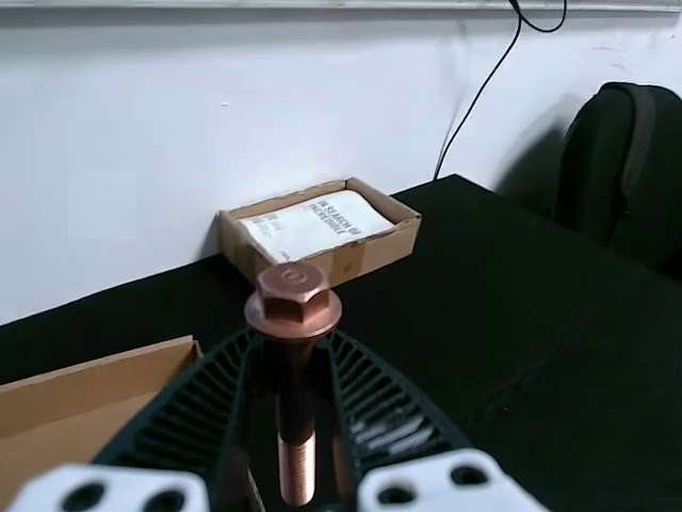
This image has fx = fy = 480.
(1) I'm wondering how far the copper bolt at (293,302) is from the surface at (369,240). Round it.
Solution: 37 centimetres
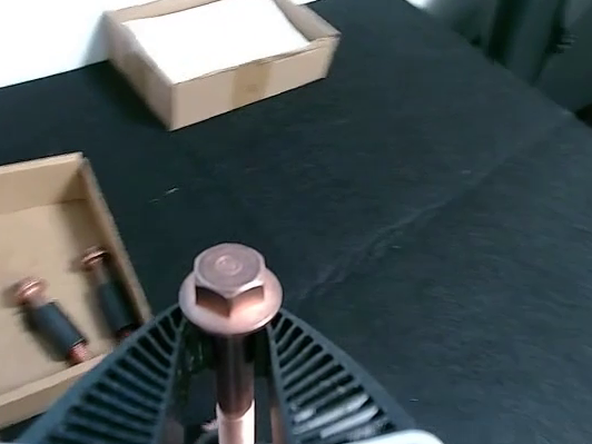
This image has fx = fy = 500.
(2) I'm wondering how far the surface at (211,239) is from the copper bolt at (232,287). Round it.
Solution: 27 centimetres
